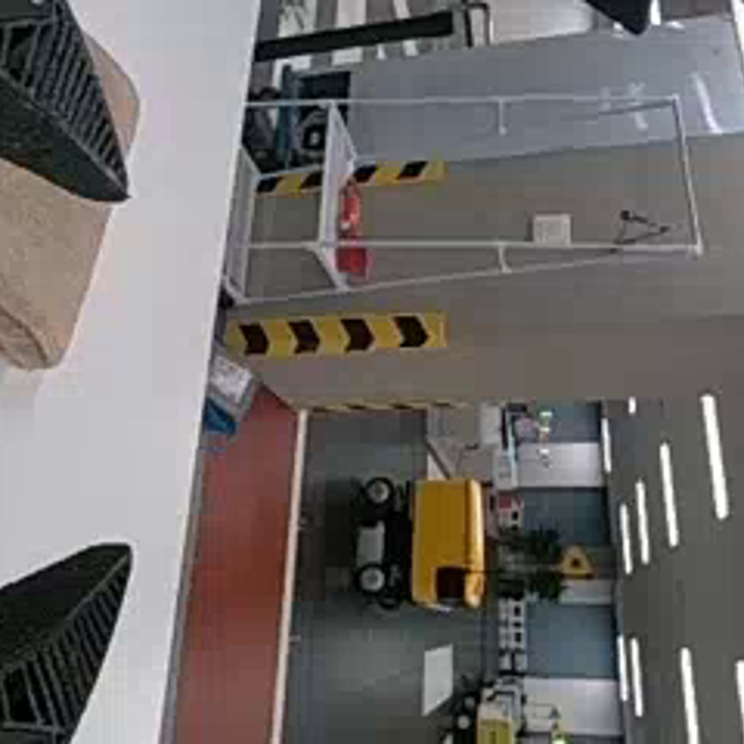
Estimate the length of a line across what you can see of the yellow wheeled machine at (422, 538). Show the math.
Actual size: about 71.2 cm
Endpoints: (420, 602), (424, 481)
Size in pixels = sqrt((424 - 420)^2 + (602 - 481)^2) = 121 px
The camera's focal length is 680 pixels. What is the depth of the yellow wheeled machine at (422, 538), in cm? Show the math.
Depth = focal length * actual size / size in pixels = 680 * 71.2 / 121 = 400.1 cm
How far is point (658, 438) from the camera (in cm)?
882.0
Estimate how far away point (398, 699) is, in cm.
509.2
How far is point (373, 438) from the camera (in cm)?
466.5
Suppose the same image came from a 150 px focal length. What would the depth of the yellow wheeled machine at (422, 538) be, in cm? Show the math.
Depth = focal length * actual size / size in pixels = 150 * 71.2 / 121 = 88.3 cm
